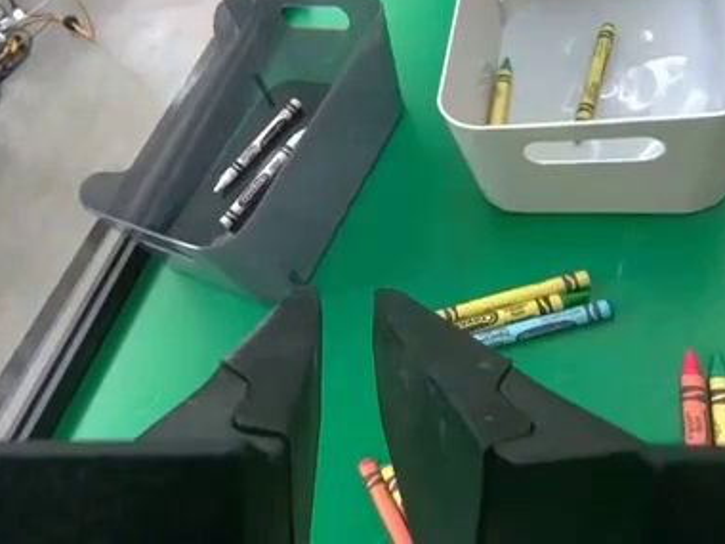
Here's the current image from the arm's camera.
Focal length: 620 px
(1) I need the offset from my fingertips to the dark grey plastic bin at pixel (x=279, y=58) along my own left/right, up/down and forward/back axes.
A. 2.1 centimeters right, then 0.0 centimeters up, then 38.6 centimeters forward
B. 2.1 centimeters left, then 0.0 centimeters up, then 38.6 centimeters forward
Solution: B
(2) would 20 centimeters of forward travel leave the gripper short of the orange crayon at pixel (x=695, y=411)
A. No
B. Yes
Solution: A
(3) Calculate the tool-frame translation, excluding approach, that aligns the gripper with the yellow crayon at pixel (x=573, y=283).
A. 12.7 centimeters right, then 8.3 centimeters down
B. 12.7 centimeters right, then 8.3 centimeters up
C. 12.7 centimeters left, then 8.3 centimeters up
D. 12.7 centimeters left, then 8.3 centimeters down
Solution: A
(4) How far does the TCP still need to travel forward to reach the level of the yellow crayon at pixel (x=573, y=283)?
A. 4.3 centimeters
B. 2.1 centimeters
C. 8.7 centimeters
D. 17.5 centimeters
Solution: D
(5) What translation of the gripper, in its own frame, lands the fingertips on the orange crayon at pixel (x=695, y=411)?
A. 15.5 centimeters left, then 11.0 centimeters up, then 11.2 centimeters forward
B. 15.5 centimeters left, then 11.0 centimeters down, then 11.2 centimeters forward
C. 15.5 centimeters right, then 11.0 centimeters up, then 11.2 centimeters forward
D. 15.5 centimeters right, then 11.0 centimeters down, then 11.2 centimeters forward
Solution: D
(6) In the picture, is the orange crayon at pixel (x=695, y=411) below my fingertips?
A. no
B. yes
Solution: B
